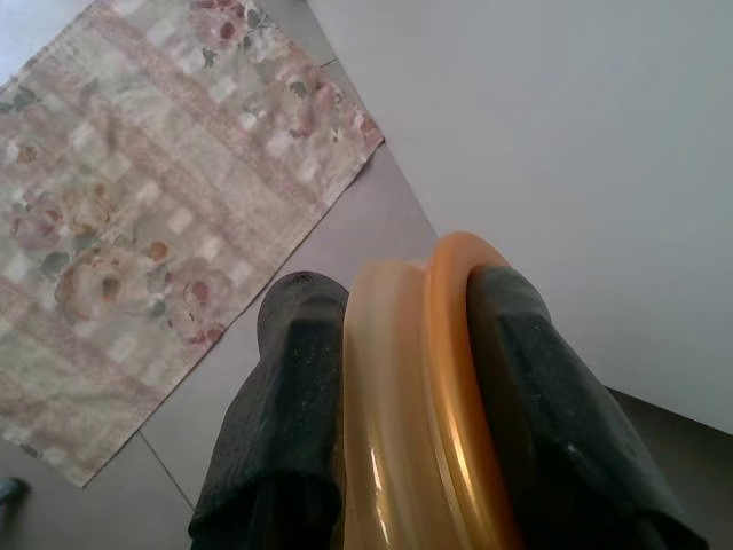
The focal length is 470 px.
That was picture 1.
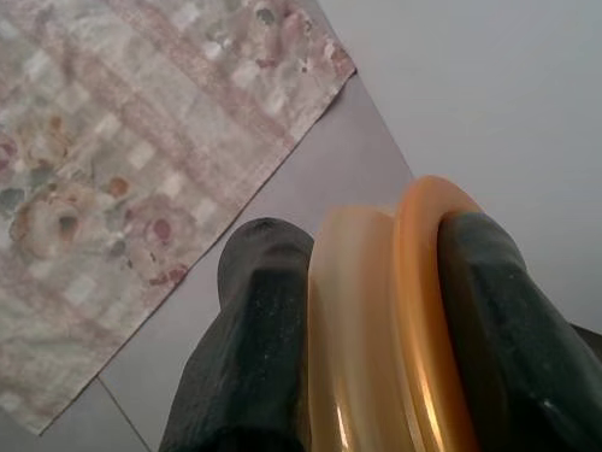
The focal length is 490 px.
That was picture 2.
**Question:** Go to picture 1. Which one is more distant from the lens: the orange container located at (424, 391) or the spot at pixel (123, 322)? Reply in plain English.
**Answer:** The spot at pixel (123, 322), it's more distant.

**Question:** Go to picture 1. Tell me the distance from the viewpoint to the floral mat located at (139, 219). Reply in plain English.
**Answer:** 60.1 centimeters, roughly.

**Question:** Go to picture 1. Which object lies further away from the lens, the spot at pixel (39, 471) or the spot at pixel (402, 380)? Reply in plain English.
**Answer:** It would be the spot at pixel (39, 471).

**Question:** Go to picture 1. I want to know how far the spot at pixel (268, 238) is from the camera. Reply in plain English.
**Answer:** Looks like 63.4 centimeters.

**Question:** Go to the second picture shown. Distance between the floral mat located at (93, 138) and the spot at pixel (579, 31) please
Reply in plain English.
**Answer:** They're about 54.3 centimeters apart.

